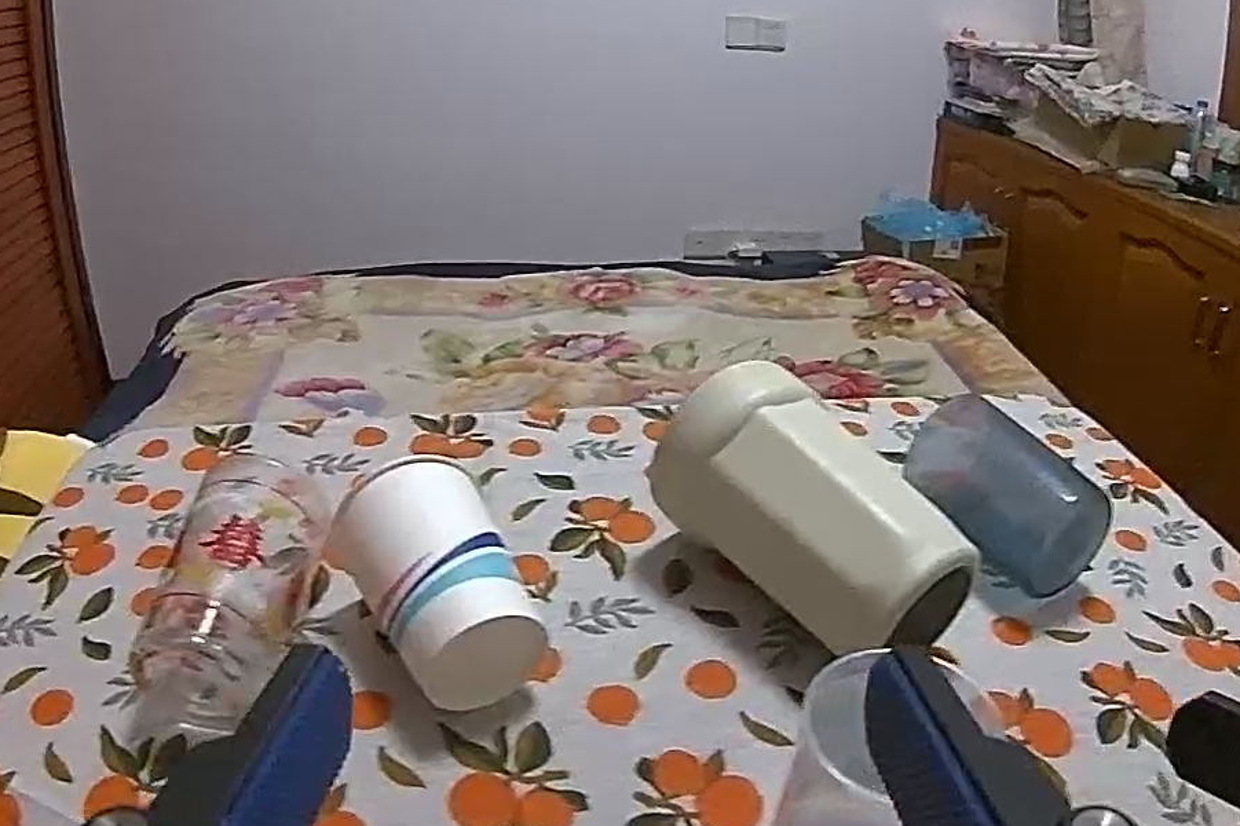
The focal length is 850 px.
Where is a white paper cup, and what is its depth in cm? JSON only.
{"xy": [416, 537], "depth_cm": 31.0}
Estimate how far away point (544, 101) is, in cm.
209.1
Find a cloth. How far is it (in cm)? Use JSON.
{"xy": [340, 344], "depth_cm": 122.1}
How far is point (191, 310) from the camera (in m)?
1.35
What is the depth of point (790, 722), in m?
0.31
